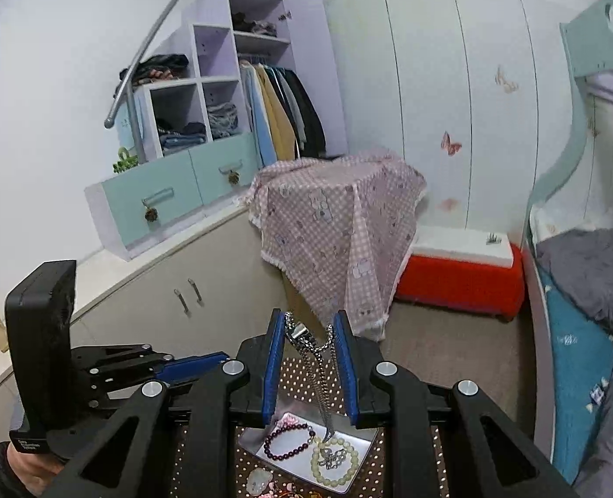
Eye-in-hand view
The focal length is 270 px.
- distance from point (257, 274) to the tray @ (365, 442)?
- 0.985 meters.
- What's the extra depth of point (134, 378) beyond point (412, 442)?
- 0.106 meters.
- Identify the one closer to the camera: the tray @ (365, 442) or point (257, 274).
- The tray @ (365, 442).
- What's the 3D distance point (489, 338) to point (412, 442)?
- 1.484 meters.
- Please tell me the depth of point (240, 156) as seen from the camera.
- 1.140 meters.
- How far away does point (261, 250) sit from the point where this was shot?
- 1.205 meters.
